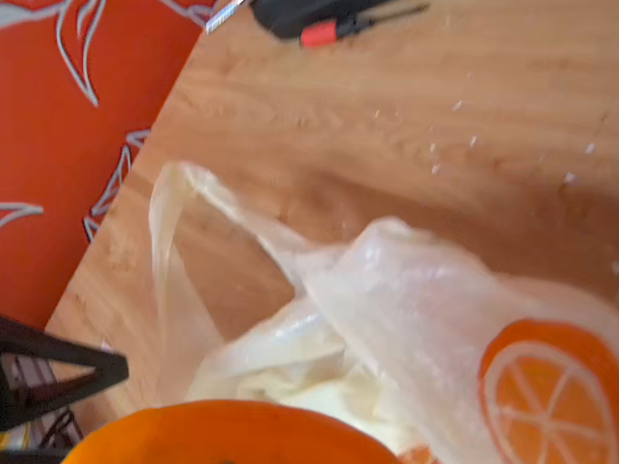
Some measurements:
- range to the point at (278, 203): 16.3 inches
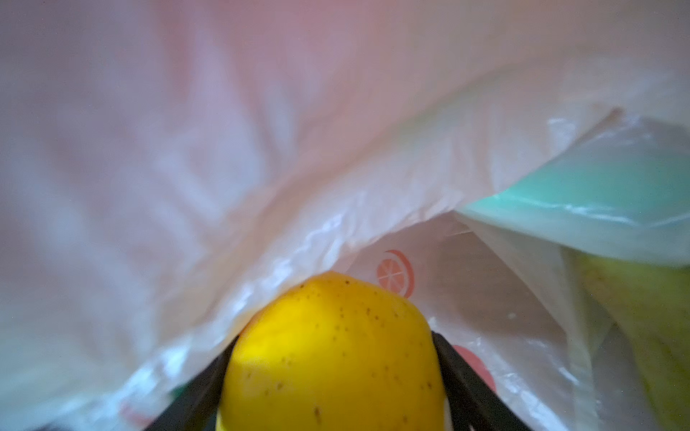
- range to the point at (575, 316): 5.2 inches
